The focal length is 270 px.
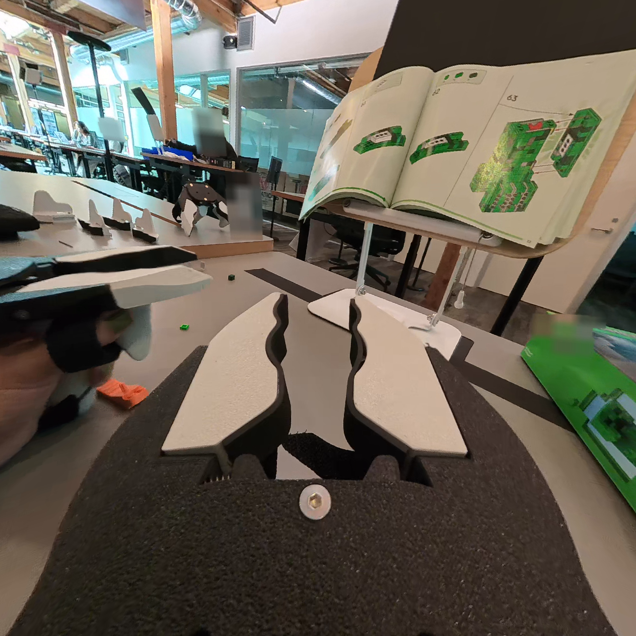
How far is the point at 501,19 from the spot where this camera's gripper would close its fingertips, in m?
0.421

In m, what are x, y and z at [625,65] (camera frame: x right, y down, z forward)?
(0.292, -0.239, 0.253)

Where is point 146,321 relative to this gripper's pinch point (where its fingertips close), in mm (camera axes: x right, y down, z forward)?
(-110, 12, 27)

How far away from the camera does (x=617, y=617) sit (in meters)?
0.147

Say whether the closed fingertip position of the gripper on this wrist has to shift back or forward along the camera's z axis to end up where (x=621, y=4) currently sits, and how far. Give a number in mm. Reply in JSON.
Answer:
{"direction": "forward", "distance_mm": 112}

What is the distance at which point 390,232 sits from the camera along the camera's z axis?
2350 mm

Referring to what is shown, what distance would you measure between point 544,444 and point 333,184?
14.55 inches

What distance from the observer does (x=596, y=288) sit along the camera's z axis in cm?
281.1

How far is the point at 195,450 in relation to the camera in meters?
0.062

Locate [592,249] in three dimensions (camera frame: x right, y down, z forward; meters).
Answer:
(2.778, -0.696, 2.701)

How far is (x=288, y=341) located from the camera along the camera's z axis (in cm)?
34.4

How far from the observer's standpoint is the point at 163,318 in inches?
13.56

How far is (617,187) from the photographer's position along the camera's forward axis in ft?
8.144

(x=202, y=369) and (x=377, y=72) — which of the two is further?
(x=377, y=72)

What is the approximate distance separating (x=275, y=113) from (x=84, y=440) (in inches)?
226.16

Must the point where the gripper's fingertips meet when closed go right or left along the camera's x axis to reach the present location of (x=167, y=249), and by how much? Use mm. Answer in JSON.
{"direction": "left", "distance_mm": 125}

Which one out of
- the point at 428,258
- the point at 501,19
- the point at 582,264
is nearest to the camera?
the point at 501,19

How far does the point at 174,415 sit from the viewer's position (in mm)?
69

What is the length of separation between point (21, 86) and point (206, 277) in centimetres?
790.5

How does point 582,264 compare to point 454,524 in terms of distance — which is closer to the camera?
point 454,524

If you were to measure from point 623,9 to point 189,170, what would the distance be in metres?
3.309

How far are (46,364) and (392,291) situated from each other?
2.774 metres

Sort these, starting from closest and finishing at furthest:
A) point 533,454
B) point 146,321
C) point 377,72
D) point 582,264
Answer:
point 146,321 < point 533,454 < point 377,72 < point 582,264

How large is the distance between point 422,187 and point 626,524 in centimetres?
34.5

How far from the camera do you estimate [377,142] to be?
33.6 cm

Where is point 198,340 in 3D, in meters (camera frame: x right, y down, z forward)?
(-0.141, 0.026, 0.315)

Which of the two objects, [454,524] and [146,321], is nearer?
[454,524]
